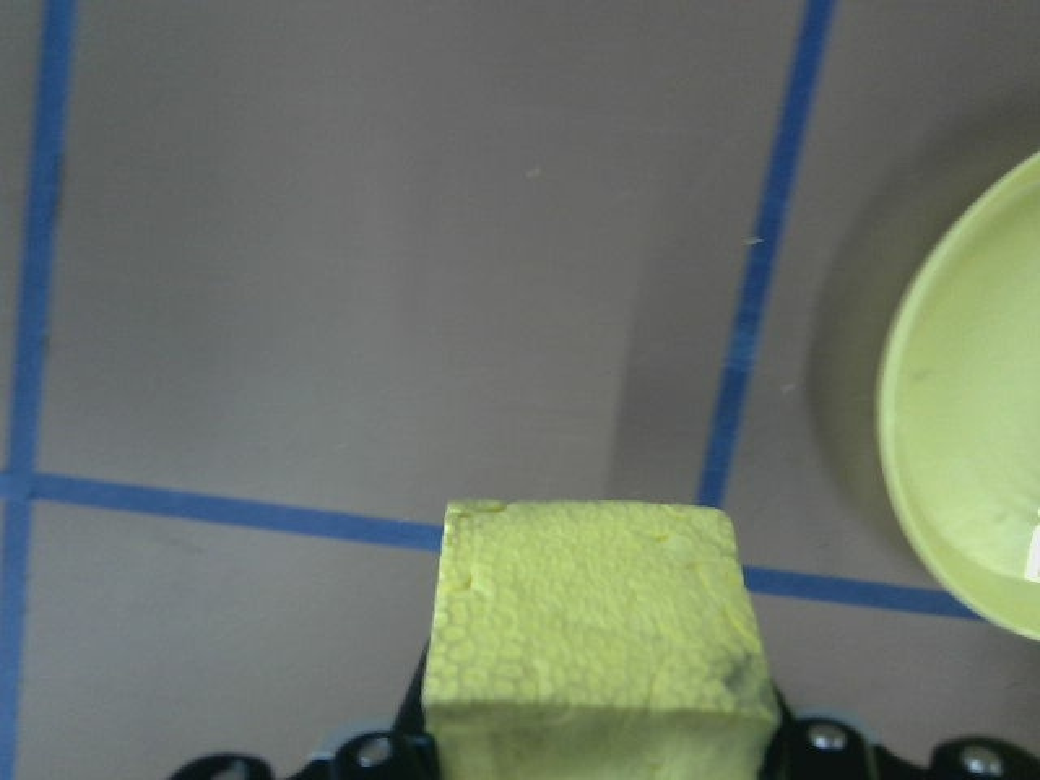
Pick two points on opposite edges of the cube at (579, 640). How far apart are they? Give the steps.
True size ≈ 5.4 cm
Opposite edges: (431, 640), (761, 640)
Size in the image = 761 - 431 = 330 px
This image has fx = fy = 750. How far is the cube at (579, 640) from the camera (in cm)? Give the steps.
Distance = focal length * true size / size in the image = 750 * 5.4 / 330 = 12.3 cm
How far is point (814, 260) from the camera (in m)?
0.27
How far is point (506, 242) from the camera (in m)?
0.26
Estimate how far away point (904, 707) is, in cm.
29.7
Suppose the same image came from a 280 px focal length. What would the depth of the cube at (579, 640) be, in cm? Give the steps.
Distance = focal length * true size / size in the image = 280 * 5.4 / 330 = 4.6 cm
